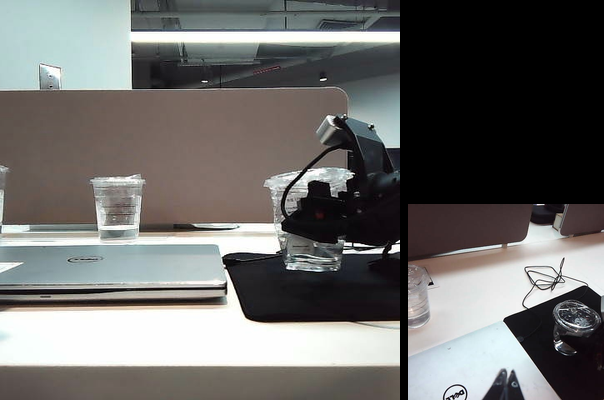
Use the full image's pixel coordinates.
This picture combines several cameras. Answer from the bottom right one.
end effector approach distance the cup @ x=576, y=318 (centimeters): 25.7
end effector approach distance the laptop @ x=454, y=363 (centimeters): 20.0
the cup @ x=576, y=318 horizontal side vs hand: right
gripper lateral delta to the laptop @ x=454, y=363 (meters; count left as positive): 0.137
